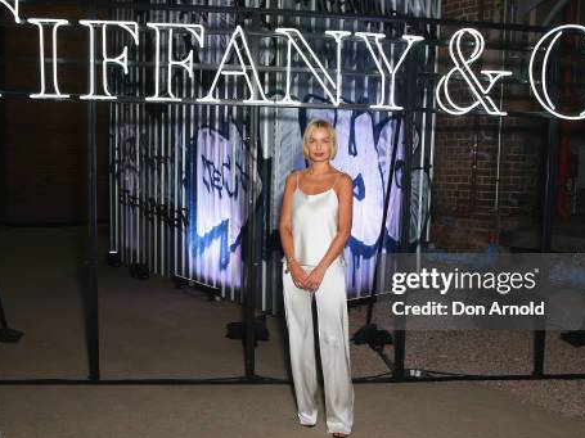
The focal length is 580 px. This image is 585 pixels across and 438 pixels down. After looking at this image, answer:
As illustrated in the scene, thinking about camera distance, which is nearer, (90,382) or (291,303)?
(291,303)

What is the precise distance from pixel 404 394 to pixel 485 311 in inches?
104

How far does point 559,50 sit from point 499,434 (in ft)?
10.0

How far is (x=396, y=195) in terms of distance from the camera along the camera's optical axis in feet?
24.6

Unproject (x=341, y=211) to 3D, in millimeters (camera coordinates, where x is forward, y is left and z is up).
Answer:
(3615, -305, 48)

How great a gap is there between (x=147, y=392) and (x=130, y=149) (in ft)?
18.5

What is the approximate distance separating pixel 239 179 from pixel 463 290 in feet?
10.3

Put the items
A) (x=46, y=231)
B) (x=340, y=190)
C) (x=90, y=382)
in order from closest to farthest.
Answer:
(x=340, y=190), (x=90, y=382), (x=46, y=231)

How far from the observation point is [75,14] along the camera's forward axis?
1325 centimetres

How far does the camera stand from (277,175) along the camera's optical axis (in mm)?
6334

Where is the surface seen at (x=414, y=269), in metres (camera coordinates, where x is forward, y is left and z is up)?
(7.69, -1.62, -0.67)

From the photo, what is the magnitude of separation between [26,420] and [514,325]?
4851mm

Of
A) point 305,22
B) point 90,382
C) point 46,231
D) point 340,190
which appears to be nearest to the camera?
point 340,190

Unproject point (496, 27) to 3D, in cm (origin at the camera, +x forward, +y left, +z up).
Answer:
(452, -162, 151)

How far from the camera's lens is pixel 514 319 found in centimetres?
652

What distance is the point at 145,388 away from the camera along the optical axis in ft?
14.8

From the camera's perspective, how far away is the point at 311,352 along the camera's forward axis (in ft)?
12.2

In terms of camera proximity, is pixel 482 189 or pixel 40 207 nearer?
pixel 482 189

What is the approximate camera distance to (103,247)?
455 inches

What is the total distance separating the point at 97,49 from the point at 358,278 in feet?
23.1

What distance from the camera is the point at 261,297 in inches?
262

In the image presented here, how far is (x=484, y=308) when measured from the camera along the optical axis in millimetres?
6725

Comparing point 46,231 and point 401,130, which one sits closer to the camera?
point 401,130
